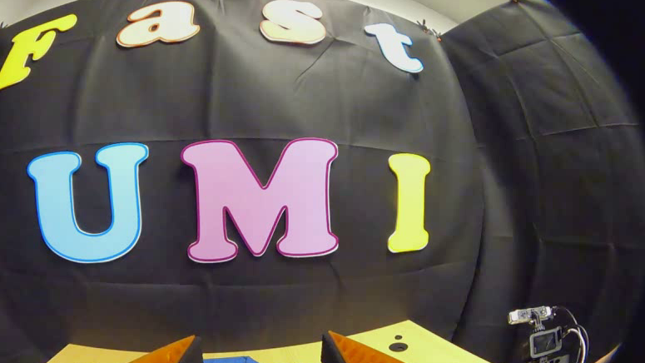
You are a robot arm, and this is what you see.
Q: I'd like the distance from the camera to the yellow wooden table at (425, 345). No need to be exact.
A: 23 in
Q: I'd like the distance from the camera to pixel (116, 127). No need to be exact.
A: 18 in
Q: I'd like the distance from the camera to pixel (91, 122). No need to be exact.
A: 17 in
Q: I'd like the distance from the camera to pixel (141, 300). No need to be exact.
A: 18 in
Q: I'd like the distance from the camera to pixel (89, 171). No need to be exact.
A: 17 in
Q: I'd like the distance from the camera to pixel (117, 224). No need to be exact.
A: 17 in
